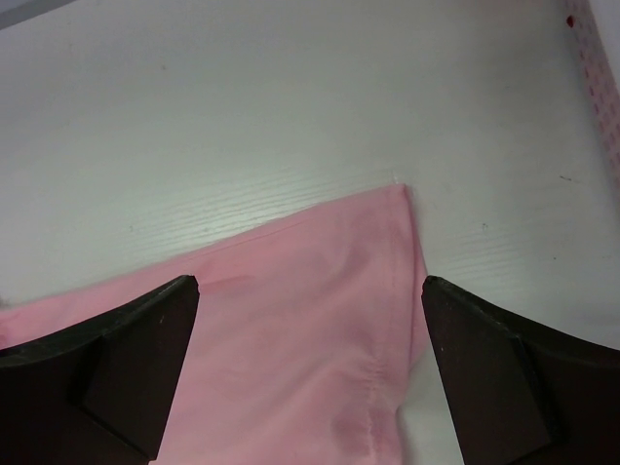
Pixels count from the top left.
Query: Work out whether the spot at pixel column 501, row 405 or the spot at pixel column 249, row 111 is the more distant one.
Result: spot at pixel column 249, row 111
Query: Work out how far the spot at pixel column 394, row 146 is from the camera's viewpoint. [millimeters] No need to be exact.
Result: 251
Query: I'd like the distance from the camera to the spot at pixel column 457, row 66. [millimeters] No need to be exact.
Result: 246
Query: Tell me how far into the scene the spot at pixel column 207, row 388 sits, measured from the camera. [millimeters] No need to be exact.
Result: 265
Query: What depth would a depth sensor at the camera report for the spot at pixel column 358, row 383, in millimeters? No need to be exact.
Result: 240
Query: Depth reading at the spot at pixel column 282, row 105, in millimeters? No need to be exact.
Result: 275
